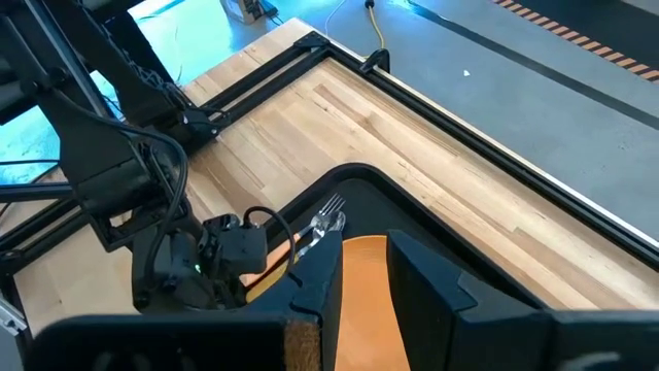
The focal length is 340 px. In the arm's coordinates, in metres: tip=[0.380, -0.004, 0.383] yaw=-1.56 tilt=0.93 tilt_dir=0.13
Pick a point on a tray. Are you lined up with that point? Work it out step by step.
Tray: at (381, 209)
Going straight down, the gripper lands at: (390, 356)
Gap right in the picture ≈ 0.003 m
Gap up in the picture ≈ 0.216 m
Picture right, in the arm's axes = (cos(yaw), sin(yaw)) = (cos(-1.56), sin(-1.56)) = (0.011, -1.000)
Picture up, in the arm's axes = (-sin(yaw), cos(yaw)) = (1.000, 0.011)
Move = gap right × picture right + gap up × picture up = 0.003 × (0.011, -1.000) + 0.216 × (1.000, 0.011) = (0.216, -0.001) m
New position = tip + move = (0.380, -0.004) + (0.216, -0.001) = (0.596, -0.005) m
Length of the move = √(0.216² + (-0.001)²) = 0.216 m
Lined up (within 0.02 m)? 0.216 ≥ 0.02, so no
